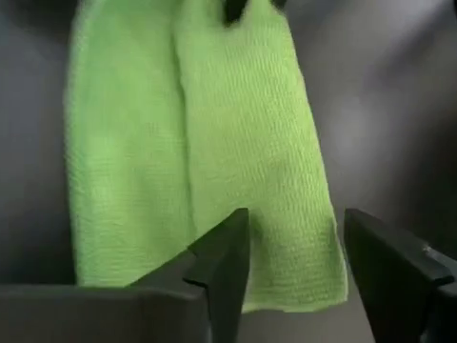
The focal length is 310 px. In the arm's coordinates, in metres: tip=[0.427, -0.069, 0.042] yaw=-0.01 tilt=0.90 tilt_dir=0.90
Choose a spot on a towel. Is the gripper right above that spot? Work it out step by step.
Towel: at (192, 141)
Spot straight below the gripper: (298, 227)
Offset right in the picture ≈ -0.030 m
Offset up in the picture ≈ 0.036 m
Picture right, in the arm's axes = (cos(yaw), sin(yaw)) = (cos(-0.01), sin(-0.01)) = (1.000, -0.010)
Picture up, in the arm's axes = (-sin(yaw), cos(yaw)) = (0.010, 1.000)
Move = offset right × picture right + offset up × picture up = -0.030 × (1.000, -0.010) + 0.036 × (0.010, 1.000) = (-0.030, 0.036) m
New position = tip + move = (0.427, -0.069) + (-0.030, 0.036) = (0.397, -0.033) m
Length of the move = √((-0.030)² + 0.036²) = 0.047 m
Lined up (within 0.02 m)? 0.047 ≥ 0.02, so no
